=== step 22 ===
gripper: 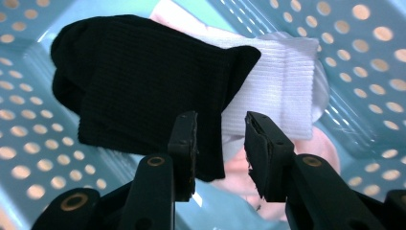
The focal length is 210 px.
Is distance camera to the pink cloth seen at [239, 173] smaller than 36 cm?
Yes.
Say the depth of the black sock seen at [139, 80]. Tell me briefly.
Estimated at 14.3 cm.
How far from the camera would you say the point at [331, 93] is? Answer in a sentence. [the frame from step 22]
It's 16.7 cm away.
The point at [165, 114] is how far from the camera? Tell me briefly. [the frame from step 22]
About 13.8 cm.
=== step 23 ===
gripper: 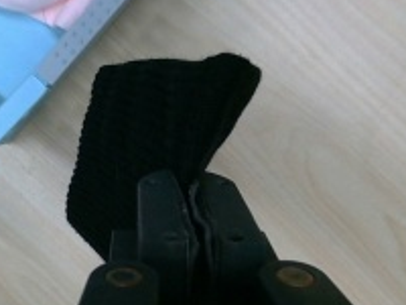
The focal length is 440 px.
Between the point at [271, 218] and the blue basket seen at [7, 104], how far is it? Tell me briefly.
~17.9 cm
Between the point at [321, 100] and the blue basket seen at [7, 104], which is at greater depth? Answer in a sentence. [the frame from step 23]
The point at [321, 100] is farther.
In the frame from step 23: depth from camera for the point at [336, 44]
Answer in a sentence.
It's about 29.1 cm away.
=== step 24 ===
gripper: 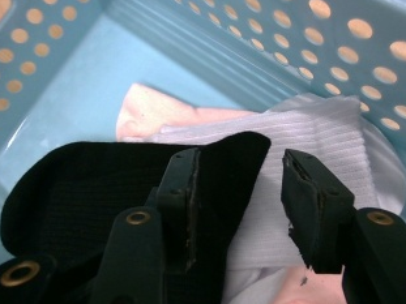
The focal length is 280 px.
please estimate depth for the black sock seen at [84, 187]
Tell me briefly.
About 16.1 cm from the camera.
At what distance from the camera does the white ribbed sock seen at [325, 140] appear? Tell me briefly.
12.4 cm.
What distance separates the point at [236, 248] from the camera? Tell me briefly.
Roughly 13.2 cm.
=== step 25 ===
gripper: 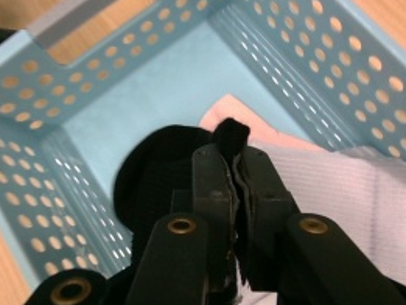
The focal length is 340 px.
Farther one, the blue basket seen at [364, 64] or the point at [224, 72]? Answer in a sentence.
The point at [224, 72] is more distant.
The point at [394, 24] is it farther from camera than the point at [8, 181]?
Yes.
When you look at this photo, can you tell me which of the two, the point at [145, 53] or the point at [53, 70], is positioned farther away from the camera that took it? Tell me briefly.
Looks like the point at [145, 53].
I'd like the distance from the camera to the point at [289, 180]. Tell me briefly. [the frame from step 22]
Close to 7.3 cm.
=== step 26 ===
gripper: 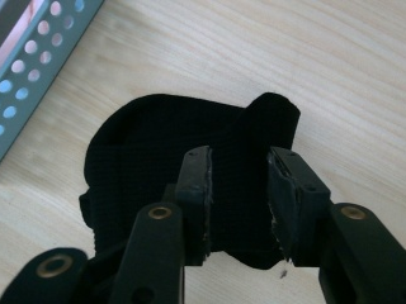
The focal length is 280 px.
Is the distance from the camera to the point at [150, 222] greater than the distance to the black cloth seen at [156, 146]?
No.
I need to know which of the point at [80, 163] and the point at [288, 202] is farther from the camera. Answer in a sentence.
The point at [80, 163], it's more distant.
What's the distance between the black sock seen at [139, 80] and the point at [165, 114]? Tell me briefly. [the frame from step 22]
Roughly 3.0 cm.
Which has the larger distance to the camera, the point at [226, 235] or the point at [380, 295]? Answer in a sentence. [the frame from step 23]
That's the point at [380, 295].
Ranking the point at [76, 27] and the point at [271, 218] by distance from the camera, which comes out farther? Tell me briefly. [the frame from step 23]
Farther: the point at [271, 218]
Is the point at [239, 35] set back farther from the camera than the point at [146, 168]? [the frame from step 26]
Yes.
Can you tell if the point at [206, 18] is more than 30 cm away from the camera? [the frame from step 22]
No.
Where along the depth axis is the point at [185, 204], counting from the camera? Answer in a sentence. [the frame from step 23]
Its depth is about 10.5 cm.
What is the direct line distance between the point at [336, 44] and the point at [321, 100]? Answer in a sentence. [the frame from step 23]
My estimate is 3.6 cm.
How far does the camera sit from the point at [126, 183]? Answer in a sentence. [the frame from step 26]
It's roughly 18.5 cm from the lens.
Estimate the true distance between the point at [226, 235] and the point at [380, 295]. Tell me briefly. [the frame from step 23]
Looks like 26.1 cm.
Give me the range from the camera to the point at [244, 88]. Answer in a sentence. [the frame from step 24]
The camera is 16.7 cm from the point at [244, 88].
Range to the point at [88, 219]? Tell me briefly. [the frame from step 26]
19.6 cm, roughly.
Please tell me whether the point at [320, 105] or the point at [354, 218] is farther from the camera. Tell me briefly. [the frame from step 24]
Looks like the point at [320, 105].
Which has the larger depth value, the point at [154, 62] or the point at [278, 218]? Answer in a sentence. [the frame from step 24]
That would be the point at [154, 62].
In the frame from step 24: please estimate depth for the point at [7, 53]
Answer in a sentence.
The depth is 17.6 cm.
